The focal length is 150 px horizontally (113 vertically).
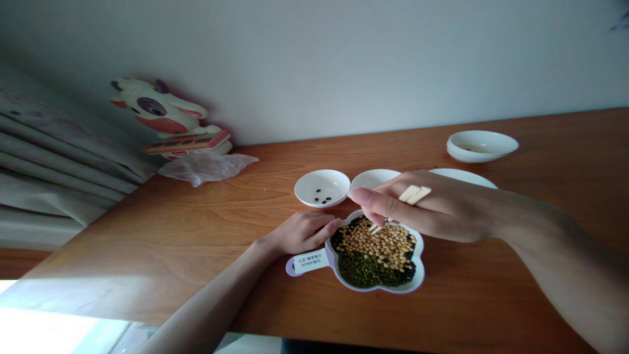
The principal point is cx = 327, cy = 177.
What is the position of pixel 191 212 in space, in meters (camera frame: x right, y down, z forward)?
(-0.344, 0.118, 0.387)

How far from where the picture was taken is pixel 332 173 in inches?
12.61

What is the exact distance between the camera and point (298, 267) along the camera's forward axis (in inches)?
8.67

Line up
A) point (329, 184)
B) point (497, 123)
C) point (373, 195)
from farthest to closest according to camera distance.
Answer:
1. point (497, 123)
2. point (329, 184)
3. point (373, 195)

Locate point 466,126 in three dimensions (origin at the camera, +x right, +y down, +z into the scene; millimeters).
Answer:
(487, -237, 531)

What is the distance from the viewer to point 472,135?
0.37 metres

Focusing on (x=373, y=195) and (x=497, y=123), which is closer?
(x=373, y=195)

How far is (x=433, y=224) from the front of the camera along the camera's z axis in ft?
0.36

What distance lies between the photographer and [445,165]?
0.38 meters

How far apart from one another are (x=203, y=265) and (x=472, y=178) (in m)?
0.53

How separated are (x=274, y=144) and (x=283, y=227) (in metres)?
0.46

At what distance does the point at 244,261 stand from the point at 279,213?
0.425 ft

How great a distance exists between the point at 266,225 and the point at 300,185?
0.444 ft

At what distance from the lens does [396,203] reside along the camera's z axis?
0.12m

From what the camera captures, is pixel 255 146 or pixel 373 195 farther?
pixel 255 146

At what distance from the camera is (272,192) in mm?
395

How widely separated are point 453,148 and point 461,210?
340 millimetres

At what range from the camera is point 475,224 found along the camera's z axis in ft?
0.35

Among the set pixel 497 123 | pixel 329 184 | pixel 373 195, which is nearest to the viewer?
pixel 373 195

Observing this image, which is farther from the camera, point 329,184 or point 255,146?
point 255,146

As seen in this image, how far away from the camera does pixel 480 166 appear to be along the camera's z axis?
36.0cm

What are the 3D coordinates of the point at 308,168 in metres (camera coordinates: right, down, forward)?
(-0.052, -0.034, 0.443)

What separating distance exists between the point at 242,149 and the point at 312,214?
0.49m
